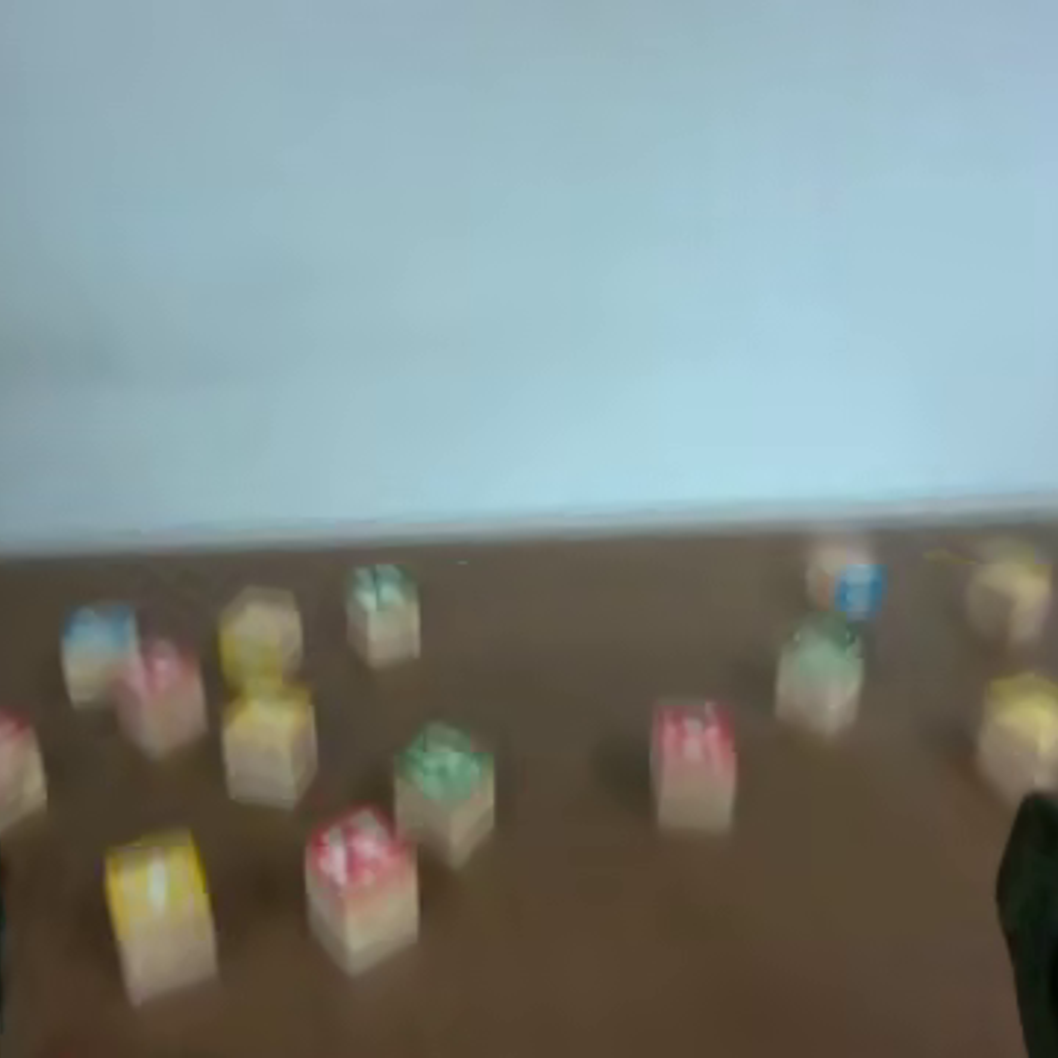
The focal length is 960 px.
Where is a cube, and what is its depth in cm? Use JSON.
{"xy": [362, 871], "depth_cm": 32.9}
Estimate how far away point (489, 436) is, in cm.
62.9
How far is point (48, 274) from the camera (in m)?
0.557
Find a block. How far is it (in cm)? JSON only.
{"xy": [154, 868], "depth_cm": 32.8}
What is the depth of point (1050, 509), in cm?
69.4
